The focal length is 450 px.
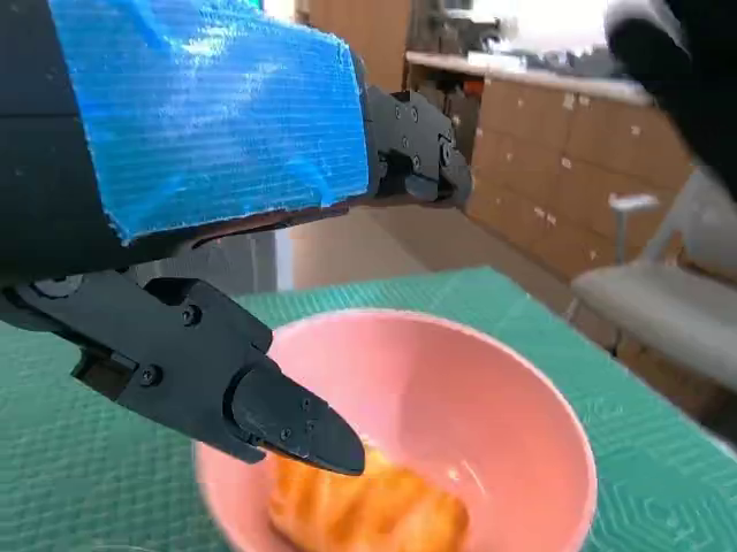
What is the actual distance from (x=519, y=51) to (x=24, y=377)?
2.74 m

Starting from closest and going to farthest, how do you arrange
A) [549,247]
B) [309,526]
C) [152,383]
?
[152,383] → [309,526] → [549,247]

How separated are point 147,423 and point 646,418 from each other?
15.76 inches

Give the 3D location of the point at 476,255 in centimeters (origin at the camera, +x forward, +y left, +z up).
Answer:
(215.4, -51.9, 10.9)

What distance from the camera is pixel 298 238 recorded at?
218.8cm

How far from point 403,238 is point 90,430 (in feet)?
6.62

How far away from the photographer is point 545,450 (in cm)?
24.9

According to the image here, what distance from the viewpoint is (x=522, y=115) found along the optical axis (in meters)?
2.09

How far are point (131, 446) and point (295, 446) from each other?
27.6cm

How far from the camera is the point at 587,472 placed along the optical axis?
21.4 cm

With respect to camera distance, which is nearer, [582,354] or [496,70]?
[582,354]

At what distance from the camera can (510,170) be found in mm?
2199

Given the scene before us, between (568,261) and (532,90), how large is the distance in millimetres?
787

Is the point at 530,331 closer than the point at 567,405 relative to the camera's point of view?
No

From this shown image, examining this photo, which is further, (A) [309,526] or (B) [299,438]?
(A) [309,526]

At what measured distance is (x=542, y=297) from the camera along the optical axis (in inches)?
72.53

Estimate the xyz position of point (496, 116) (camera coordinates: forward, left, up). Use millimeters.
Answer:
(2246, -647, 810)

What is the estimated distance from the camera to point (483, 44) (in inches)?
106.17

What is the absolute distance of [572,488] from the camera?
21.8 cm

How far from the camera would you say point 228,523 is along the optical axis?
0.17m

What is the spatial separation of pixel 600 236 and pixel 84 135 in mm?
1970

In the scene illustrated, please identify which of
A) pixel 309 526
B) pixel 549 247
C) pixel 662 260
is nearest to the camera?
pixel 309 526

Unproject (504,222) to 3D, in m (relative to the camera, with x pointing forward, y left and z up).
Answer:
(2.277, -0.694, 0.284)
